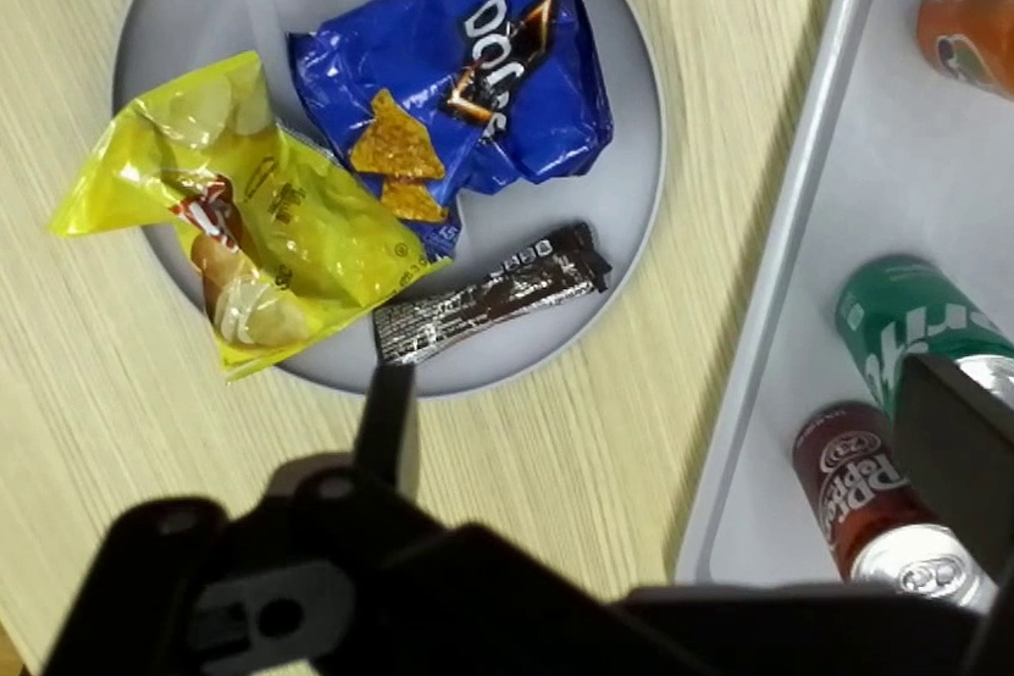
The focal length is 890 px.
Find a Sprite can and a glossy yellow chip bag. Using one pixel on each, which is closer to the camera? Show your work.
Sprite can: at (907, 314), depth ≈ 38.4 cm
Glossy yellow chip bag: at (300, 247), depth ≈ 42.5 cm
Compare the depths: 38.4 < 42.5
Answer: Sprite can
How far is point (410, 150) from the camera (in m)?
0.378
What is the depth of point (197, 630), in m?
0.098
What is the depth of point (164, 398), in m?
0.507
